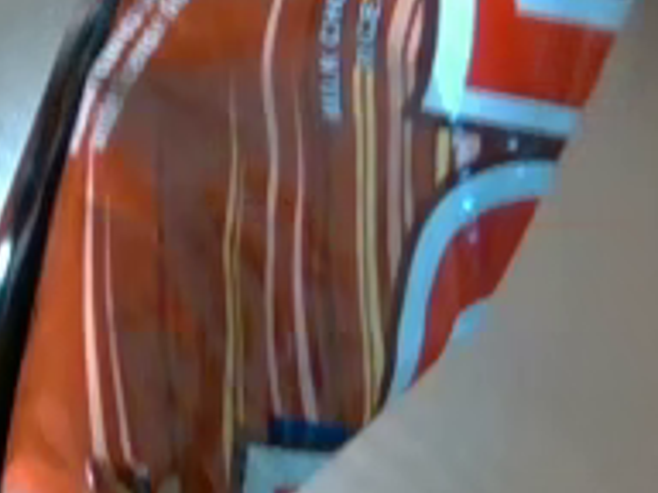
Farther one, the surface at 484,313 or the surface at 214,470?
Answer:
The surface at 484,313
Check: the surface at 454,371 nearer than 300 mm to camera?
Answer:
Yes
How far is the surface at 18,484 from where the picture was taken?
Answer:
69 mm
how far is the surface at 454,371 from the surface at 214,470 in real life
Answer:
172 mm
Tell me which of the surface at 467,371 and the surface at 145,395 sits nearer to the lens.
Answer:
The surface at 145,395
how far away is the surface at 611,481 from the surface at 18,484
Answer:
195 mm
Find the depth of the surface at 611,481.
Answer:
247 mm
